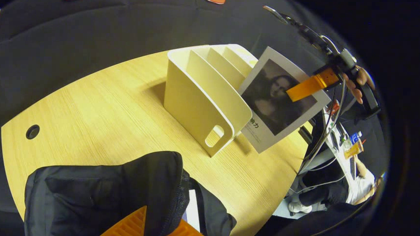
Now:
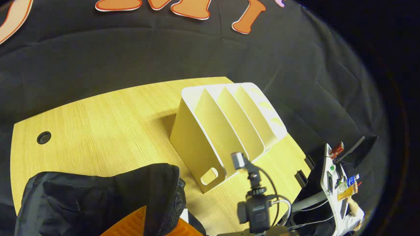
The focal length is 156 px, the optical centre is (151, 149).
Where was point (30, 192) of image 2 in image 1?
[32, 190]
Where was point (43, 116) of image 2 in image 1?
[28, 111]
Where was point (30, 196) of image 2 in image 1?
[33, 194]
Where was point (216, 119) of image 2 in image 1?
[209, 79]
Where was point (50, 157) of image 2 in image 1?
[43, 150]
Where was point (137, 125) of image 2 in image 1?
[127, 99]
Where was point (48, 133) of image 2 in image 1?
[36, 127]
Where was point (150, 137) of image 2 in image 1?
[142, 108]
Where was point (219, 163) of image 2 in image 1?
[223, 117]
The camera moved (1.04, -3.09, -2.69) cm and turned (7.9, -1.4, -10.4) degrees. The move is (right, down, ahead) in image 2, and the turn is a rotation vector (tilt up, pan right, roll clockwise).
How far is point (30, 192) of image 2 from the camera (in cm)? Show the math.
In image 1: (32, 190)
Lens distortion: too large to triangulate
Depth ≈ 27.1 cm
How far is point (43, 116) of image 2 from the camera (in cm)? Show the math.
In image 1: (28, 111)
Lens distortion: too large to triangulate
Depth ≈ 48.5 cm
